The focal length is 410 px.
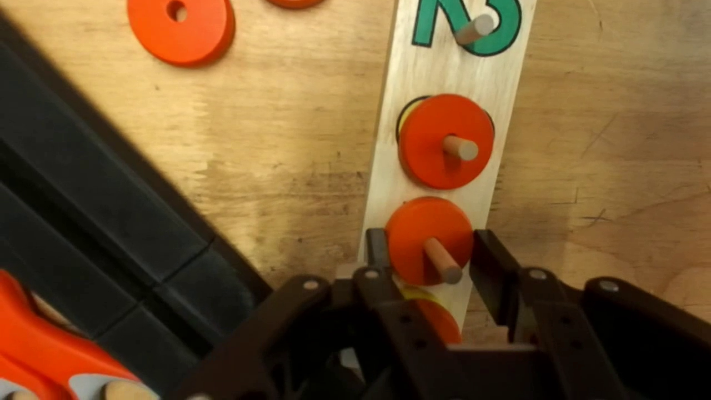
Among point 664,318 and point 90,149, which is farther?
point 90,149

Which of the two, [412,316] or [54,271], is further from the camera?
[54,271]

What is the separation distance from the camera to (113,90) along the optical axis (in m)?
0.162

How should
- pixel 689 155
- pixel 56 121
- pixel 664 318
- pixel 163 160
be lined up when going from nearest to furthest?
pixel 664 318, pixel 56 121, pixel 163 160, pixel 689 155

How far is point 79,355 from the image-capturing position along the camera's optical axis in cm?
17.5

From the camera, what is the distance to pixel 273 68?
16.5 centimetres

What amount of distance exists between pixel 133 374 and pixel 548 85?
0.220 meters

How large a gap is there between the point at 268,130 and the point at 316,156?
23mm

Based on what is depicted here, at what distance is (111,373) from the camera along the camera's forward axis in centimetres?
17.8

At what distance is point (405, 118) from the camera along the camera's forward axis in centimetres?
16.4

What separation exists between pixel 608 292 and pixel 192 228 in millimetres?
143

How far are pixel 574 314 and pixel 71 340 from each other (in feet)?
0.636

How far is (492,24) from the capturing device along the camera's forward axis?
5.76 inches

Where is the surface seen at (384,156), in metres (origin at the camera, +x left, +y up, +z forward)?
(-0.011, 0.019, 0.168)

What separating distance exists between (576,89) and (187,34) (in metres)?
0.162

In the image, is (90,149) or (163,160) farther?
(163,160)

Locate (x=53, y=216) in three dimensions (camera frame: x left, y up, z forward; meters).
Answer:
(0.116, -0.005, 0.156)

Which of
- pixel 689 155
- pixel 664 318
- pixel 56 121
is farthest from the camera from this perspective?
pixel 689 155

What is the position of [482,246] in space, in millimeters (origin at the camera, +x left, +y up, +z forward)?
(-48, -17, 156)

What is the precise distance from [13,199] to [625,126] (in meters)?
0.253

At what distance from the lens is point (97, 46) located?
0.158 meters

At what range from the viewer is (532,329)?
3.98 inches

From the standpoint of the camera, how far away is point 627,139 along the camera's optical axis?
0.610 feet
